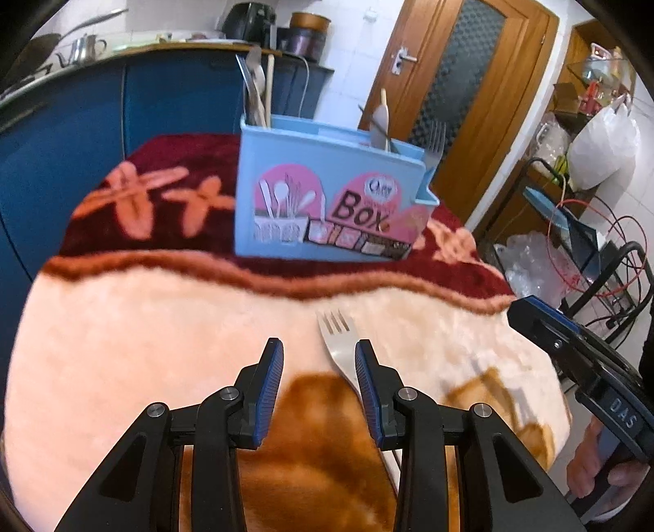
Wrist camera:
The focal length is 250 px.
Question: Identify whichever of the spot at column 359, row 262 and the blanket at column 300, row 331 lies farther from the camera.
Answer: the spot at column 359, row 262

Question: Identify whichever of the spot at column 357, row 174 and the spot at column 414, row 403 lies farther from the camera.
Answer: the spot at column 357, row 174

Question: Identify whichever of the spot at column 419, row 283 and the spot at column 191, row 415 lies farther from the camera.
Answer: the spot at column 419, row 283

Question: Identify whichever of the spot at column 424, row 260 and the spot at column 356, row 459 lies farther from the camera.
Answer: the spot at column 424, row 260

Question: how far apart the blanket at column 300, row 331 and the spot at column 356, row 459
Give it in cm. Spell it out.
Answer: ten centimetres

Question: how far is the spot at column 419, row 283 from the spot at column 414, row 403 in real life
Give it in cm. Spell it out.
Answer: nineteen centimetres

